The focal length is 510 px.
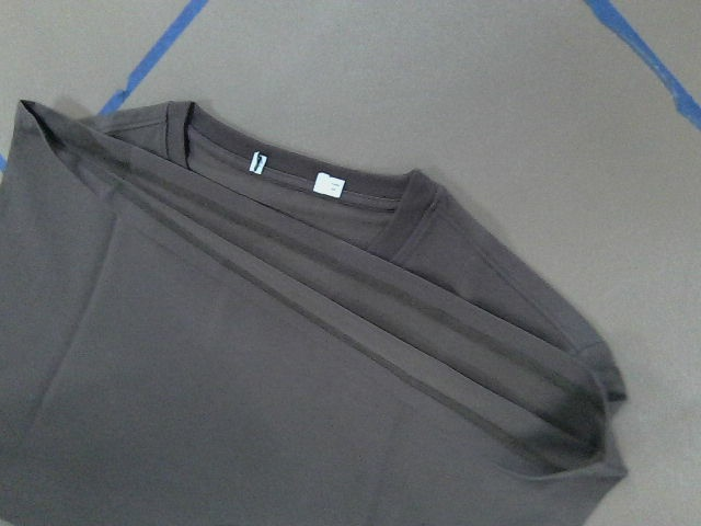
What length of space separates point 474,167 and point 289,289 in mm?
144

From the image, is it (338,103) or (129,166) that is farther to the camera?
(129,166)

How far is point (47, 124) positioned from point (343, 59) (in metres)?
0.241

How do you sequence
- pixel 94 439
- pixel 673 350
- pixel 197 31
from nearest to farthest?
pixel 673 350
pixel 197 31
pixel 94 439

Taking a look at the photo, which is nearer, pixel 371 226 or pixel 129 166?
pixel 371 226

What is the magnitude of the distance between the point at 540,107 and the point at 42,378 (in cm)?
39.7

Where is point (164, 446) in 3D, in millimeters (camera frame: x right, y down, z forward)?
(-136, 135, 369)

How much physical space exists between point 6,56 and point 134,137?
13.7 cm

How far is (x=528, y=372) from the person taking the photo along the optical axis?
310mm

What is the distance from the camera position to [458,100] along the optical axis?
31.1 cm

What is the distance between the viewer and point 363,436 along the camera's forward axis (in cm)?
33.0

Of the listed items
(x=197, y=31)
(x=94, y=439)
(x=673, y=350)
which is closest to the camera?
(x=673, y=350)

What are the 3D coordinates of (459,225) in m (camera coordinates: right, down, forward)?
(0.068, -0.023, 0.322)

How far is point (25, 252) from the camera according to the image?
0.390 m

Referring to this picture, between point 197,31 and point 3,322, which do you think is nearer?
point 197,31

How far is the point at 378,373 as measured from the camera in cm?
32.7

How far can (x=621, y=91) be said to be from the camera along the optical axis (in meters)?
0.286

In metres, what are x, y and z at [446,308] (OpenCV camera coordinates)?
(0.060, 0.030, 0.322)

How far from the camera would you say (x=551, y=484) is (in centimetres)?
30.9

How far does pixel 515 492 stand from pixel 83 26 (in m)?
0.438

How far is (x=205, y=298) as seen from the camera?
0.356 metres

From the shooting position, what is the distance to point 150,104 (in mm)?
367

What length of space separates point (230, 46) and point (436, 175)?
0.166 meters
